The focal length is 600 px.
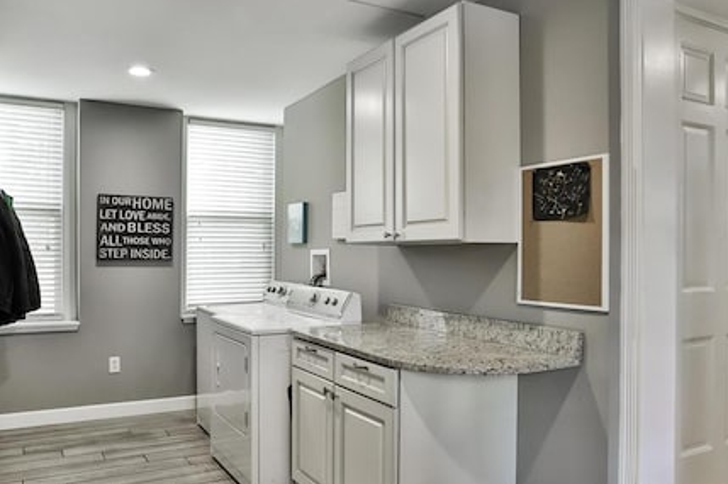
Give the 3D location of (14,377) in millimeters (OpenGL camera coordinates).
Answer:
(-2596, -1008, -4327)

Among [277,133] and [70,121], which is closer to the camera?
[70,121]

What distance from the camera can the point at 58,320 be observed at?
4.57m

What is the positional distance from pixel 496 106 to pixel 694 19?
0.87m

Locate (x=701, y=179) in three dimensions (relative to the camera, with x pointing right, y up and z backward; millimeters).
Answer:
(1448, 270, -2706)

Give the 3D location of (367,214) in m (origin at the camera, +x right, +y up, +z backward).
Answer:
(0.01, 0.14, -3.16)

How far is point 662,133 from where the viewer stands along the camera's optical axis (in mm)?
2276

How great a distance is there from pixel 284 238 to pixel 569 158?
3159mm

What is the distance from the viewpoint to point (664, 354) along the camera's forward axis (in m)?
2.29

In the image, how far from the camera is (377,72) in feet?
10.0

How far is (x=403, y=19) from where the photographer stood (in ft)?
10.3

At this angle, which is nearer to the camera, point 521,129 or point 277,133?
point 521,129

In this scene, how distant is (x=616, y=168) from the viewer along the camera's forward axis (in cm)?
226

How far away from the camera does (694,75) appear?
2.65m

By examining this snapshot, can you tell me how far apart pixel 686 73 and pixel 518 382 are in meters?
1.47

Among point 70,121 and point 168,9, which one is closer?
point 168,9

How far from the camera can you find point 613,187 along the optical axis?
227 cm

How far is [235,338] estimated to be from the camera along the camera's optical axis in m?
3.48

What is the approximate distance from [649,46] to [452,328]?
1494 millimetres

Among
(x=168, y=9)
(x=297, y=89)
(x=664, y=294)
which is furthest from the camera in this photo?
(x=297, y=89)

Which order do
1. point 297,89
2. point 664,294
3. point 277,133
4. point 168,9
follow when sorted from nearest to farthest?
point 664,294, point 168,9, point 297,89, point 277,133

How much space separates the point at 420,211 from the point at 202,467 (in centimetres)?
216

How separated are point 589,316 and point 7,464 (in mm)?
3495
